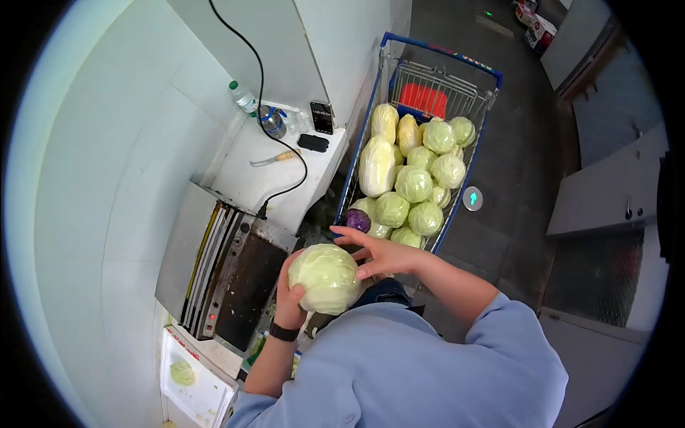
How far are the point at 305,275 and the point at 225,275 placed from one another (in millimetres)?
411

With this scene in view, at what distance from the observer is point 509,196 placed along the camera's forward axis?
125.8cm

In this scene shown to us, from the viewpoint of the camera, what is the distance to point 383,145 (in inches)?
29.37

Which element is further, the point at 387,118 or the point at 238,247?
the point at 387,118

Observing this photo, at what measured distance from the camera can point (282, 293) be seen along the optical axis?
1.219 feet

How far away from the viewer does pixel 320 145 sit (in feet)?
2.428

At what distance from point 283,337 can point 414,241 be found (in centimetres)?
53.3

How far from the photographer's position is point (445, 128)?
2.114 feet

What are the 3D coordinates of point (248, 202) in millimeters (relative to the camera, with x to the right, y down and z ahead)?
(-331, -22, 741)

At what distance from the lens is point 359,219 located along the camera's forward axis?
717 mm

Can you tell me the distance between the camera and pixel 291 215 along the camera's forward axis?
0.717m

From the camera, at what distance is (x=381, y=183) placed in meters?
0.772

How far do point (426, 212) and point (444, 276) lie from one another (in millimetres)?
364

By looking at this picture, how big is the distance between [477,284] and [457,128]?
1.960 feet

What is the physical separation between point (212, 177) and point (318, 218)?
2.009 ft

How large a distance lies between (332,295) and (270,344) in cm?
17.0

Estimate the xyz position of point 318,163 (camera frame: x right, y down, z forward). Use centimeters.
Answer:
(-7.5, -15.2, 73.1)

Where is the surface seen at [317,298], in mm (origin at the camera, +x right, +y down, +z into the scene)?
(-38, 145, 332)

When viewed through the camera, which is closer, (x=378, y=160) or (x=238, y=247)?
(x=238, y=247)

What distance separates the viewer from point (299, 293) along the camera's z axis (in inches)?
12.87

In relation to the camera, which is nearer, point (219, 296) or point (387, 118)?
point (219, 296)
